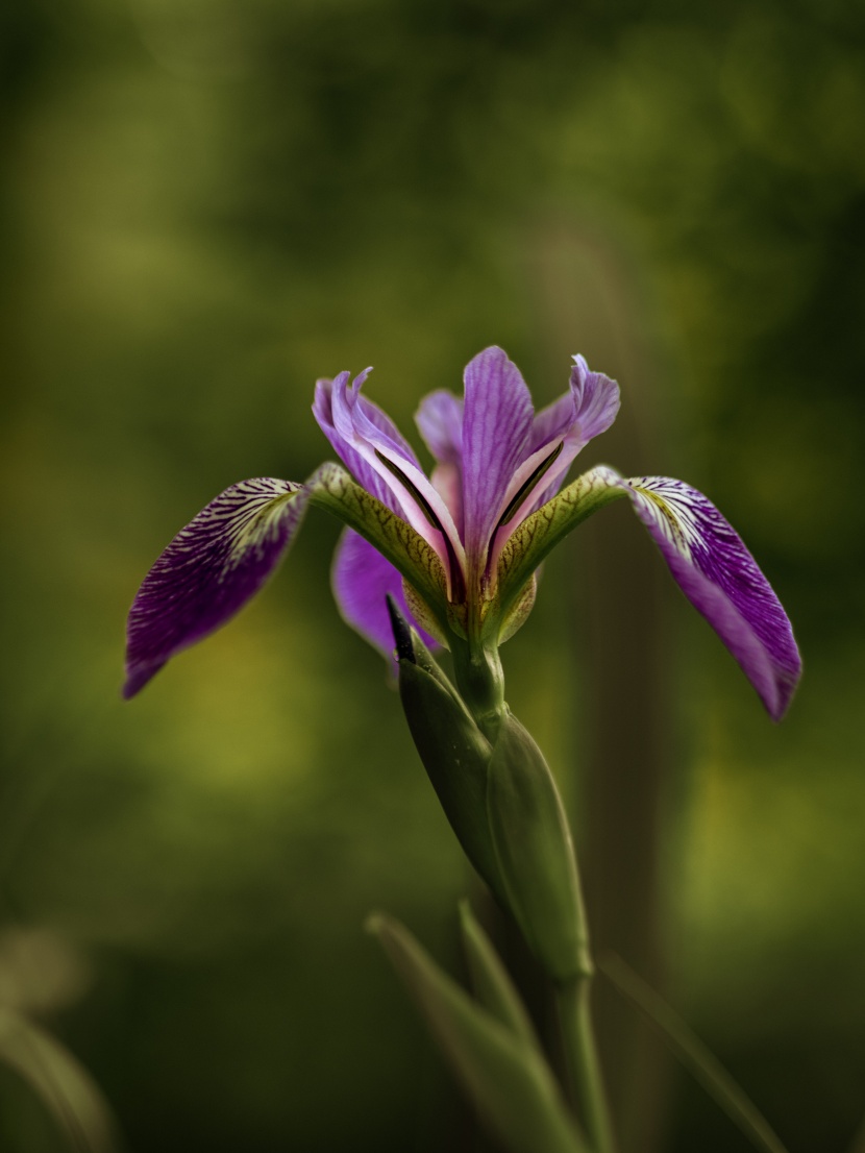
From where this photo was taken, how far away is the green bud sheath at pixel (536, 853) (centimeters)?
18 cm
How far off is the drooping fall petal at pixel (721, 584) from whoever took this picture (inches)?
8 in
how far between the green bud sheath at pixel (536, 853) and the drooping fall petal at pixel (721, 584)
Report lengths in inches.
2 in
